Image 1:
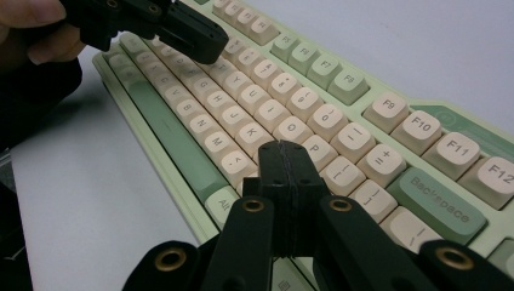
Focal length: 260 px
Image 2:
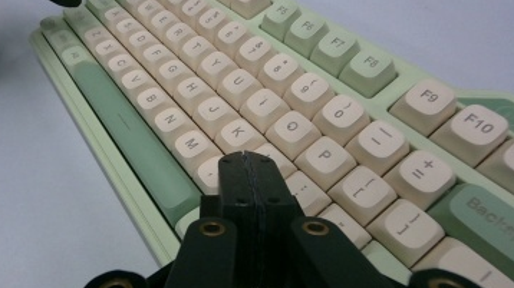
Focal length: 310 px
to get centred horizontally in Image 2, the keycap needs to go left.
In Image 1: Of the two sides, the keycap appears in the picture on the right.
